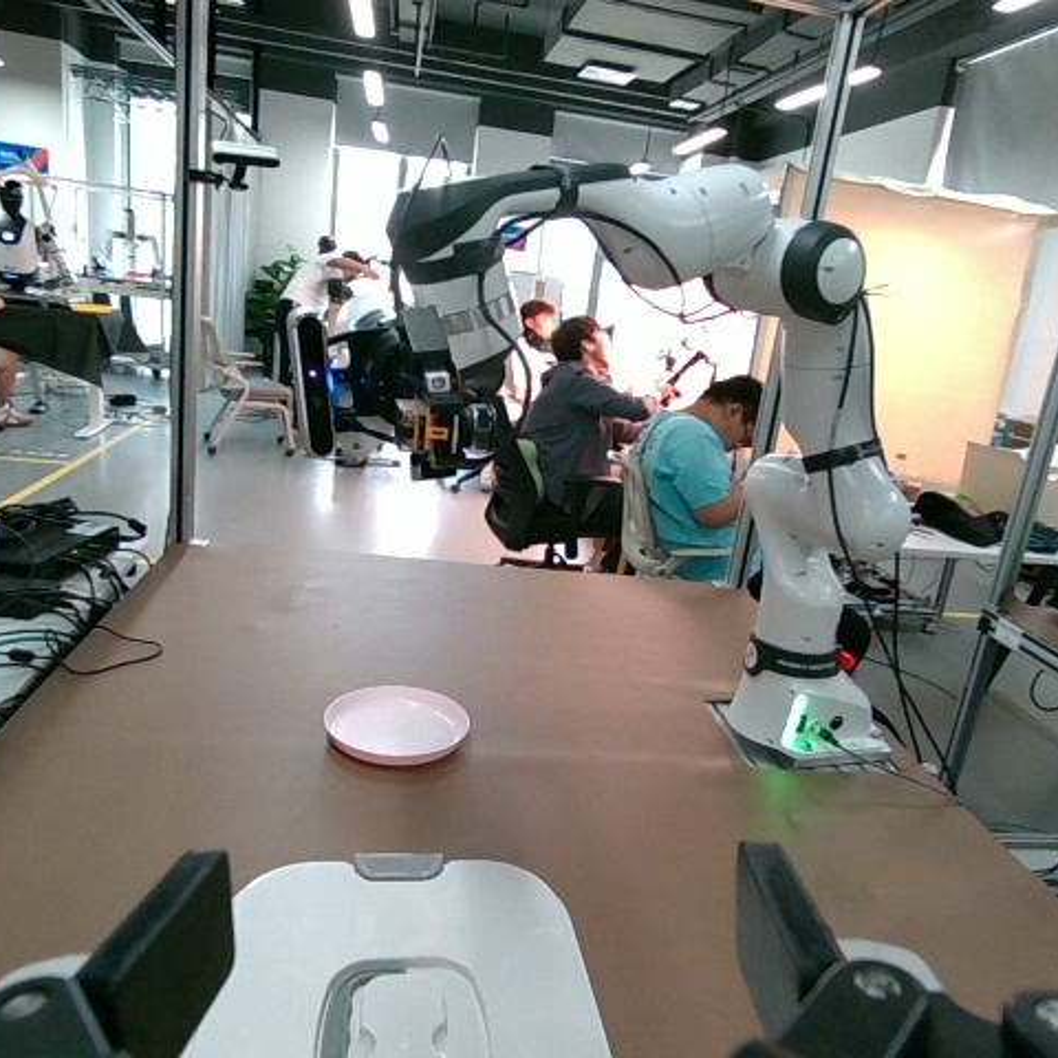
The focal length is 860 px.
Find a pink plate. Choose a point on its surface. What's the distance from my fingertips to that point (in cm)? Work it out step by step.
Where the fingertips would meet: pixel (489, 861), depth: about 16.4 cm
Pink plate: pixel (382, 726), depth: about 107.8 cm
Forward = object depth - fingertip depth = 107.8 - 16.4 = 91.4 cm
Right of the fingertips: about -19.2 cm
Down from the fingertips: about 17.5 cm
Straight-line distance = sqrt(forward^2 + right^2 + down^2) = sqrt(91.4^2 + (-19.2)^2 + 17.5^2) = 95.0 cm
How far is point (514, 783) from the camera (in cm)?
102.4
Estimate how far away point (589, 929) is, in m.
0.797
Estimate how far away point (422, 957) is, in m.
0.544
